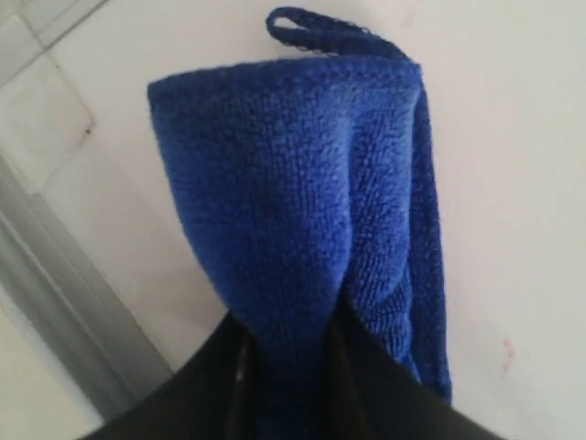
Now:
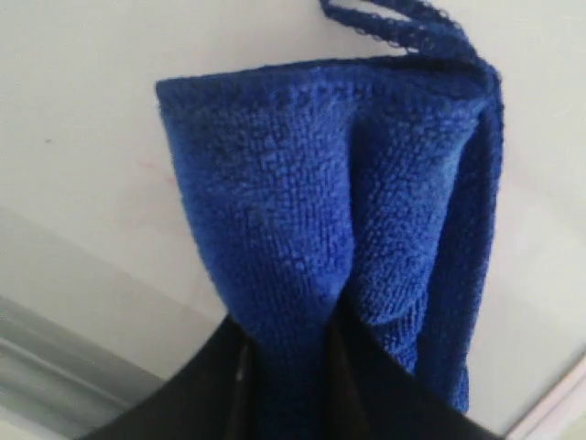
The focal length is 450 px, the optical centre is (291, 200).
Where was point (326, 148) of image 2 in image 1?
moved
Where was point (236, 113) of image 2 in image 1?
moved
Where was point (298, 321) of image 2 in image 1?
moved
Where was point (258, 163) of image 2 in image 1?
moved
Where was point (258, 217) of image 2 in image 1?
moved
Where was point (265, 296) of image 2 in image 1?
moved
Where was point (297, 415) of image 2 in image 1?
moved
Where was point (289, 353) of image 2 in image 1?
moved
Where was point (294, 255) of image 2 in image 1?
moved
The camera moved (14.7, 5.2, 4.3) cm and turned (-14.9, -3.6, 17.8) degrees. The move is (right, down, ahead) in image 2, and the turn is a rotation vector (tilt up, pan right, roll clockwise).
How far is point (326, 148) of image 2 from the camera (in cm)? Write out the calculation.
Match in image 1: it moved, so can't triangulate
Depth by eye ≈ 8.9 cm
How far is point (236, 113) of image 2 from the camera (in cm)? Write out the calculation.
Match in image 1: it moved, so can't triangulate
Depth by eye ≈ 8.3 cm
